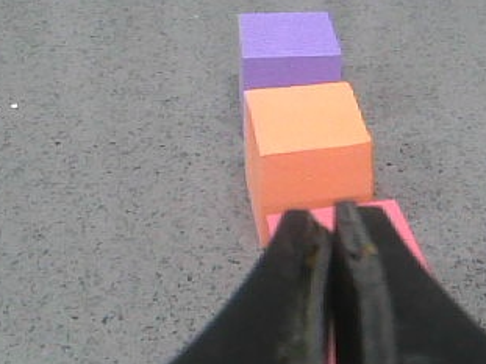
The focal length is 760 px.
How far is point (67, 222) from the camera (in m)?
0.408
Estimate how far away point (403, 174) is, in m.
0.458
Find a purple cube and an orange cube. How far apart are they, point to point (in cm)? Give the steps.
Purple cube: at (288, 47), depth ≈ 46.2 cm
Orange cube: at (308, 146), depth ≈ 37.3 cm
Offset across the image ≈ 5.4 cm
Depth offset = 46.2 − 37.3 = 8.9 cm
Straight-line distance = √(offset across the image² + depth offset²) = √(5.4² + 8.9²) = 10.4 cm
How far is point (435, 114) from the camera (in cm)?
51.3
